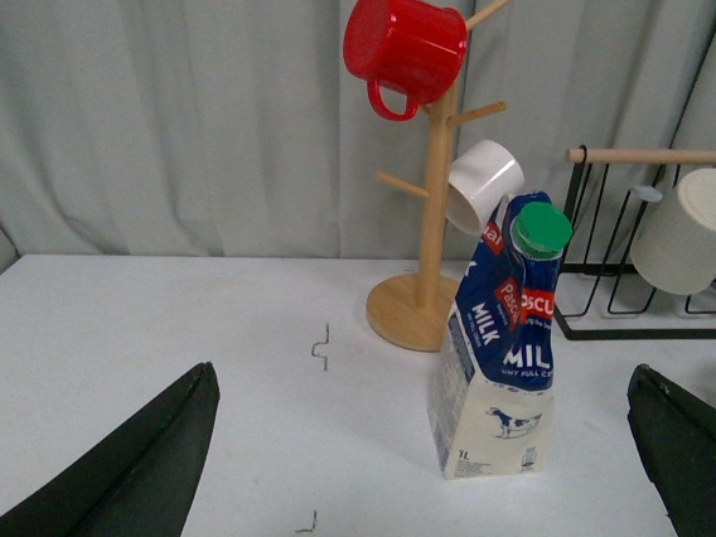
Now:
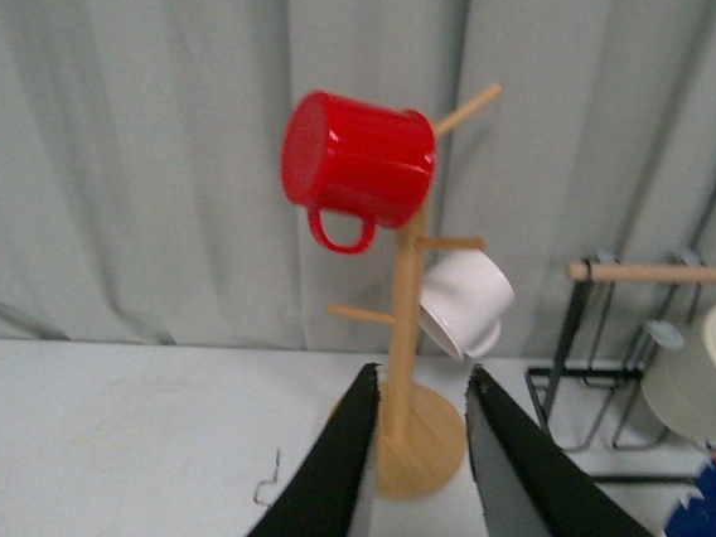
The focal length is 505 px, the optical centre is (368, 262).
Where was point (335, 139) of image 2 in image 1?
[394, 20]
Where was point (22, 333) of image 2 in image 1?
[89, 248]
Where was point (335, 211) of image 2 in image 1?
[388, 83]
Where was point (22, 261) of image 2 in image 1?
[100, 172]
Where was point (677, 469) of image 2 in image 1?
[659, 327]
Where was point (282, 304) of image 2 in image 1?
[323, 209]
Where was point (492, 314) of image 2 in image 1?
[506, 192]
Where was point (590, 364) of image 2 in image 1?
[585, 262]
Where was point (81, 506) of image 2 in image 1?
[168, 361]
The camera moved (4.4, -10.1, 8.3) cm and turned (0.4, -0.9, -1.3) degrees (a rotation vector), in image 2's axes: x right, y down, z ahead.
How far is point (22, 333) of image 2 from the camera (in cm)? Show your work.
Same point in image 1: (89, 248)
Lens distortion: small
Without the rotation = (89, 248) rotated by (-0.4, 0.9, 1.3) degrees = (100, 245)
Disparity in y = 245 - 333 = -88 px
Pixels from centre = 245 - 262 = -17 px
Depth = (focal length × move down - pixels from centre × move ahead) / disparity = (505 × (-10.1) - (-17) × 8.3) / (-88) = (-5100.5 - (-141.1)) / (-88) = -4959.4 / (-88) = 56.4 cm
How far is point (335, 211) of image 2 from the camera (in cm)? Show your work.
Same point in image 1: (388, 83)
Lens distortion: small
Without the rotation = (388, 83) rotated by (-0.4, 0.9, 1.3) degrees = (400, 87)
Disparity in y = 87 - 211 = -124 px
Pixels from centre = 87 - 262 = -175 px
Depth = (focal length × move down - pixels from centre × move ahead) / disparity = (505 × (-10.1) - (-175) × 8.3) / (-124) = (-5100.5 - (-1452.5)) / (-124) = -3648 / (-124) = 29.4 cm
